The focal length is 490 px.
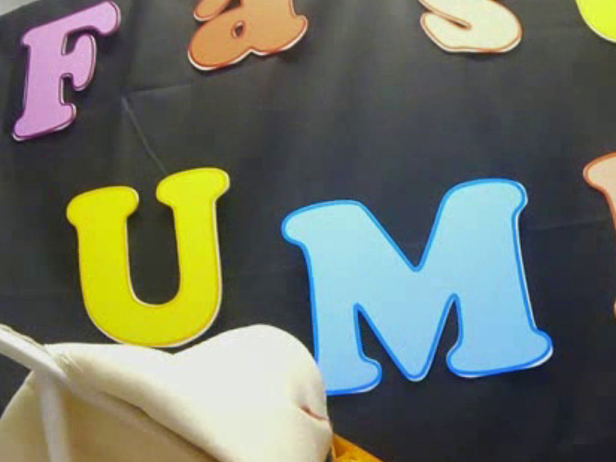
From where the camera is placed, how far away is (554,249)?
60.2 centimetres

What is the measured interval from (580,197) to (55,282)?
0.85 metres

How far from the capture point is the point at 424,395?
59.5cm

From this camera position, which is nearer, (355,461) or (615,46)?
(355,461)

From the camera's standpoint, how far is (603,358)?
0.56m

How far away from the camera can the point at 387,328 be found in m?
0.61

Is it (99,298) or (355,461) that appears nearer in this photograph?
(355,461)

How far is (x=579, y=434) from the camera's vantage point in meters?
0.55

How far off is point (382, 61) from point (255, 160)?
27.0cm

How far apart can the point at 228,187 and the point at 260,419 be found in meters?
0.61

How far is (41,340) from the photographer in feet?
2.31

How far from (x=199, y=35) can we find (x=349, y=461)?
84.4cm

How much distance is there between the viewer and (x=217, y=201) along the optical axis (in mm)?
705

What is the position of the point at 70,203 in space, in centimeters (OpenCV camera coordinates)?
(-41.5, -5.4, 75.6)

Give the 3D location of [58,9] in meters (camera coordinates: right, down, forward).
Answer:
(-0.571, -0.573, 0.864)

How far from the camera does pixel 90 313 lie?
2.315 feet

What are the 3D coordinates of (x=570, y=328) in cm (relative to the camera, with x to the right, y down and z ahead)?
(36.7, 15.6, 57.9)

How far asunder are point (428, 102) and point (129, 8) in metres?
0.65

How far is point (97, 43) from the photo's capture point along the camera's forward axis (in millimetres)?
828

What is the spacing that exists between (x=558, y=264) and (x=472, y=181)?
18.4cm
